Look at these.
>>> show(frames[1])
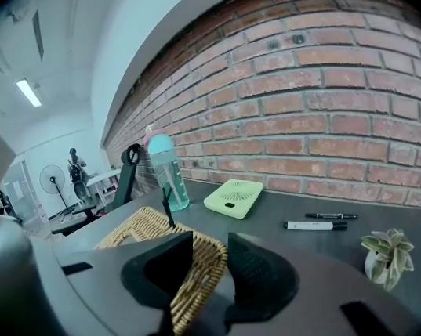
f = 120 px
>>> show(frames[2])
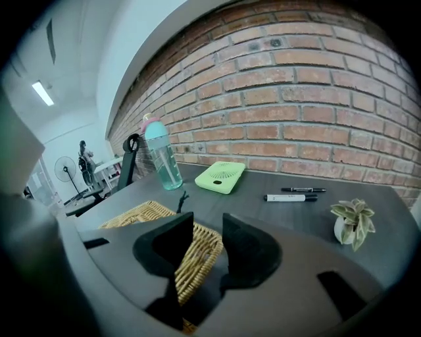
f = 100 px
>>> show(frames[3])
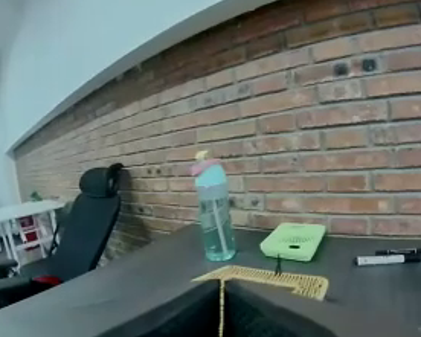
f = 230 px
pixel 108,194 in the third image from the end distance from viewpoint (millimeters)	1444
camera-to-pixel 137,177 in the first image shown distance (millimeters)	1268
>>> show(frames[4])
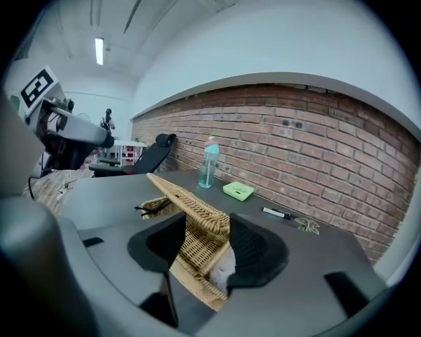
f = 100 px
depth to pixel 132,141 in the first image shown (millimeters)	1043
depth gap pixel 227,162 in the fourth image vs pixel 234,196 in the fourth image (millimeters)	208
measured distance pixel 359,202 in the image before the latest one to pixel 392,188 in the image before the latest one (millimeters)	94
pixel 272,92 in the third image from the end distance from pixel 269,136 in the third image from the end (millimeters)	143
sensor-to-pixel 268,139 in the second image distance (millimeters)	304
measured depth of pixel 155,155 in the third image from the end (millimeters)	310
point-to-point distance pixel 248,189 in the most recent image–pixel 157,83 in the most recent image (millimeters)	1961
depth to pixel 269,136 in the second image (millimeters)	299
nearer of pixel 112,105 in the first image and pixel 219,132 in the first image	pixel 219,132 in the first image
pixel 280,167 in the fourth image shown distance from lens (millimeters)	479
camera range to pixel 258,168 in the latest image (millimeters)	556
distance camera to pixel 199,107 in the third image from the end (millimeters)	391
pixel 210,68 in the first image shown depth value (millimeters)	356
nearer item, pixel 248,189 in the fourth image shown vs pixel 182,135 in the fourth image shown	pixel 248,189 in the fourth image shown
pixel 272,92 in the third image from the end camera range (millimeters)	235
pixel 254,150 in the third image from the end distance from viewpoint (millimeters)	348
